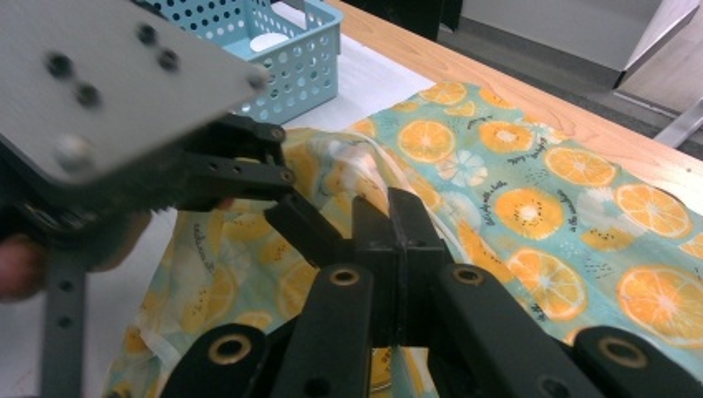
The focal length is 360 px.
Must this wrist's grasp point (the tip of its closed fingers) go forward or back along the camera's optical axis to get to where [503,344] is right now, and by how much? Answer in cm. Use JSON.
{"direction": "back", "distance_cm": 5.9}

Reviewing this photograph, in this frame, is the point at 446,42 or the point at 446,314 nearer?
the point at 446,314

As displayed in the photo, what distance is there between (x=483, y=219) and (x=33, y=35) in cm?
25.8

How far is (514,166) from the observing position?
29.3 centimetres

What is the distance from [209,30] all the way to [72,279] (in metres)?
0.43

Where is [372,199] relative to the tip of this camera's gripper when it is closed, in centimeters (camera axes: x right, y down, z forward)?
(-0.2, -0.6, 1.0)

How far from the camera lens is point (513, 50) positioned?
1.58 meters

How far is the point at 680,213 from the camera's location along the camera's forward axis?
0.830ft

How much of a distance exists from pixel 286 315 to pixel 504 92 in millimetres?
343

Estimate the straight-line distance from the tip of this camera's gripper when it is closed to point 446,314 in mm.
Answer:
50

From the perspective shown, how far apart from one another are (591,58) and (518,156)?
143.1 centimetres

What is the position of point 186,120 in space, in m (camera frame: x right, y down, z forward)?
(-0.044, -0.021, 0.096)

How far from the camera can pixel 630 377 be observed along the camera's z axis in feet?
0.16

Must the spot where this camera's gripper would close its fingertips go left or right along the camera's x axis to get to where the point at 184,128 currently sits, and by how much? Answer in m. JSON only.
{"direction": "left", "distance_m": 0.053}

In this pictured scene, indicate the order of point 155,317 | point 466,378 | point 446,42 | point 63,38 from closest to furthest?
point 466,378, point 63,38, point 155,317, point 446,42

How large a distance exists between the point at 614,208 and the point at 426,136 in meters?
0.15

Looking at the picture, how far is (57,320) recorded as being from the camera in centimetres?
9.8

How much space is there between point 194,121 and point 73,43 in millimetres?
31

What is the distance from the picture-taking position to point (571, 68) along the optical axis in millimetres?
1441

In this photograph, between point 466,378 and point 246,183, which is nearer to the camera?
point 466,378

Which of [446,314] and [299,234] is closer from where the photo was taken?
[446,314]

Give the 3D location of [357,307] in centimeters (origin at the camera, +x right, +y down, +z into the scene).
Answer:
(0.1, 1.9, 6.2)

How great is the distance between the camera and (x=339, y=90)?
0.39m

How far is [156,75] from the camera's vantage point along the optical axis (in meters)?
0.09

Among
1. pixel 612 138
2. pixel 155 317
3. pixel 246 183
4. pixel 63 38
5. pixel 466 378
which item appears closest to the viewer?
pixel 466 378

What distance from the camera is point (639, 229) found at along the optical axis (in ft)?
0.80

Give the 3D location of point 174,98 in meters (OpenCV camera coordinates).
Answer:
(-0.047, -0.027, 0.095)
